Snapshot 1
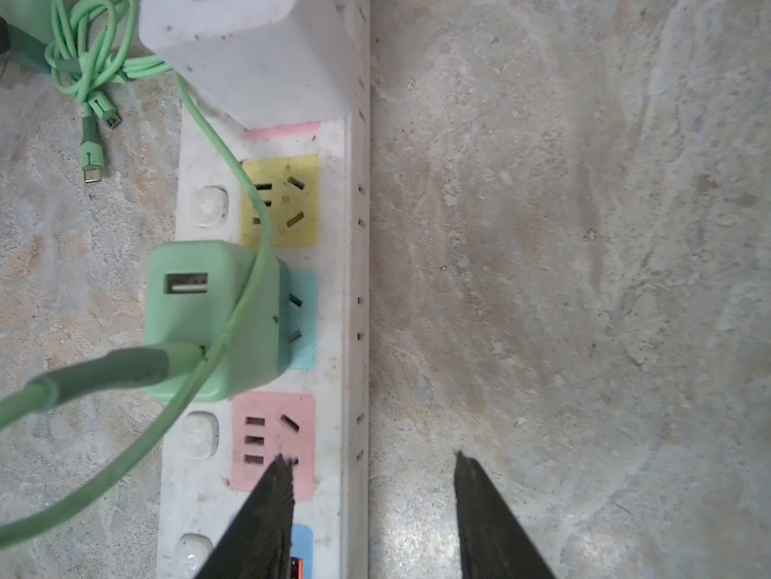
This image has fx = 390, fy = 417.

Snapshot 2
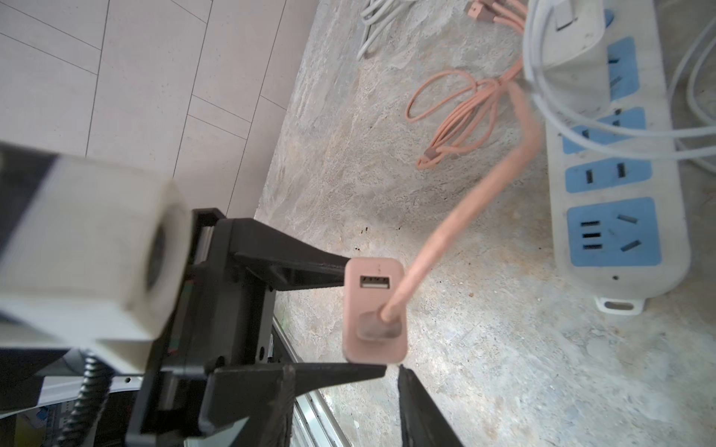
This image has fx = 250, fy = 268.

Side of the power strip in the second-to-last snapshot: left.
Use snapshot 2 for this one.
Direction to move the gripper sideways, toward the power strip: right.
